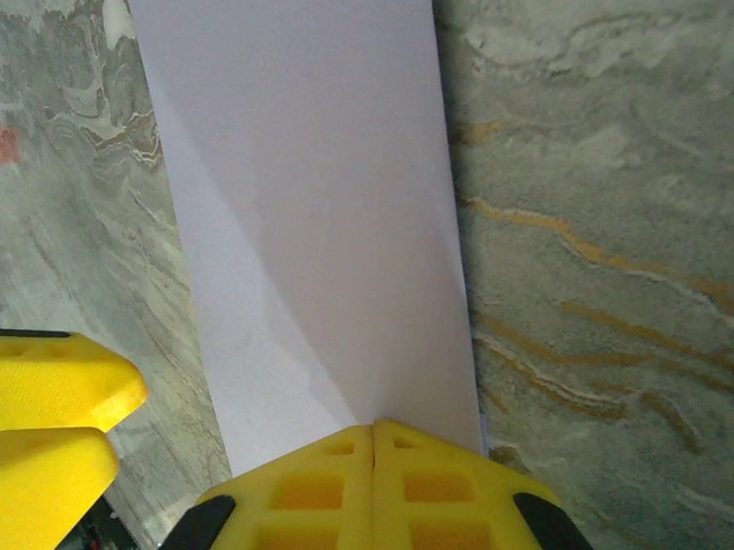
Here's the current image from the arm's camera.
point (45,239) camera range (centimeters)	26.6
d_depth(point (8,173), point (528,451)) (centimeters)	22.0
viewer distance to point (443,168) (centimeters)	6.7
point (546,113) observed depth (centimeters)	5.6
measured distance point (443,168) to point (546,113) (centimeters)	1.6
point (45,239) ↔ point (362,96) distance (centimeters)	27.1
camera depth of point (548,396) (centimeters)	6.6
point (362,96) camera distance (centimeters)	7.3
